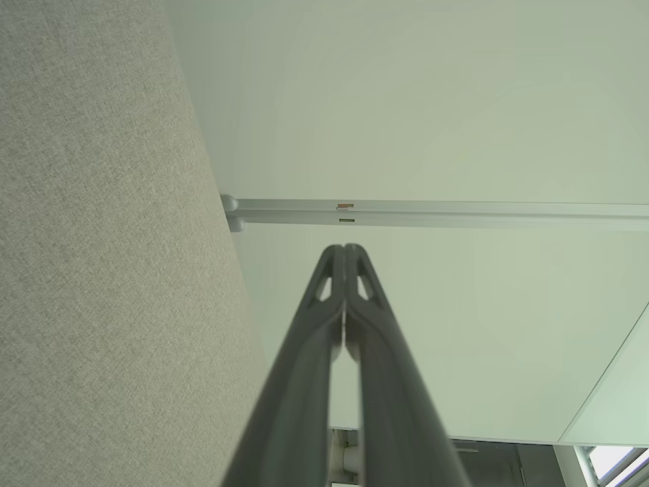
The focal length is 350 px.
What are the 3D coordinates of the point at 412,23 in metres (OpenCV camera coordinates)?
(0.116, -0.291, 0.447)

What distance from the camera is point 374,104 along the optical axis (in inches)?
20.55

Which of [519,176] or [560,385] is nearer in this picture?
[519,176]

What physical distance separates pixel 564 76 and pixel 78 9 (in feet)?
1.802

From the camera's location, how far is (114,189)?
24.4 cm

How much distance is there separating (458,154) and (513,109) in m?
0.098

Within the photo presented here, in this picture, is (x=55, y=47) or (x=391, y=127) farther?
(x=391, y=127)

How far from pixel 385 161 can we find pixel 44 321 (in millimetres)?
492

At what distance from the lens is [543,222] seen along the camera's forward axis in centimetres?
57.1

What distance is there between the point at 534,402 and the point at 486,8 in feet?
2.847

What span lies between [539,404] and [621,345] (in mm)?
250

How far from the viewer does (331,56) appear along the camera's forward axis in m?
0.507

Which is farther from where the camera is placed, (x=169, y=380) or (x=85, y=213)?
(x=169, y=380)

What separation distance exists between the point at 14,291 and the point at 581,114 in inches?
25.42

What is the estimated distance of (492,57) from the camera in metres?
0.453

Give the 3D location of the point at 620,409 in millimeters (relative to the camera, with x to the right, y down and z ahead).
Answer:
(716, 403, 806)

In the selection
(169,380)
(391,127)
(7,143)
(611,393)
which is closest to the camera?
(7,143)

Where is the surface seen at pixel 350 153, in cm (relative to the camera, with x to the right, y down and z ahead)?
(4.4, -15.2, 58.3)

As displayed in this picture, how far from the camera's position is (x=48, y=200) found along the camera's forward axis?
0.194 m

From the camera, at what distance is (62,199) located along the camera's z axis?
0.667ft

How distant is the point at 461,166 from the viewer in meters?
0.553

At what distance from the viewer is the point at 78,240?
214 millimetres

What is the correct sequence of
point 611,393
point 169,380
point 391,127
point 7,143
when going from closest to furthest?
point 7,143 < point 169,380 < point 391,127 < point 611,393
